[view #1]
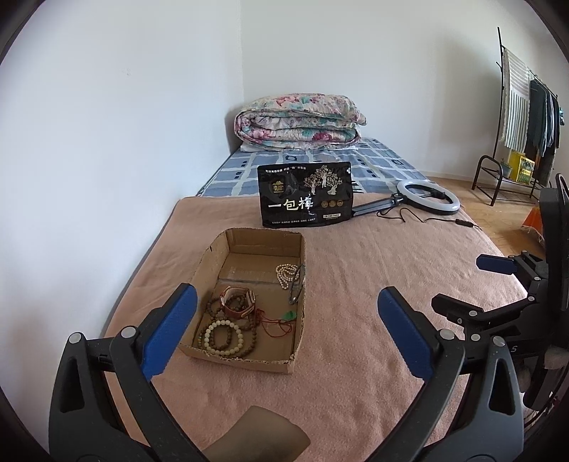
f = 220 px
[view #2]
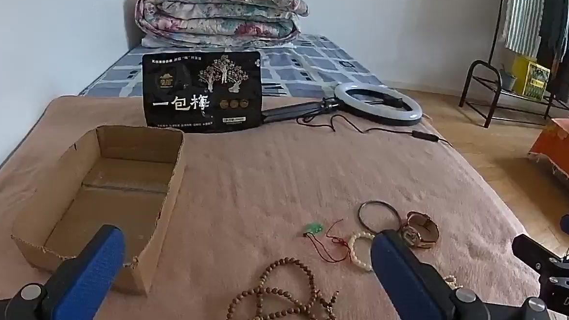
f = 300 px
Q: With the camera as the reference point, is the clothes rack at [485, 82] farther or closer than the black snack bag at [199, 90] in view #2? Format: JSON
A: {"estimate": "farther"}
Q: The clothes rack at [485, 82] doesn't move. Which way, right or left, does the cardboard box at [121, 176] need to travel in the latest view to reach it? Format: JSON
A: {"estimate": "right"}
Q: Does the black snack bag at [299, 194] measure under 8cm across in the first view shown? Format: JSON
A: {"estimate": false}
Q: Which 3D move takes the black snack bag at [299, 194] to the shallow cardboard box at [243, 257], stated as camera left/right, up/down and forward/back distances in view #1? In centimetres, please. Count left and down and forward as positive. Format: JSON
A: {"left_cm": 12.0, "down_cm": 14.0, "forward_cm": -8.0}
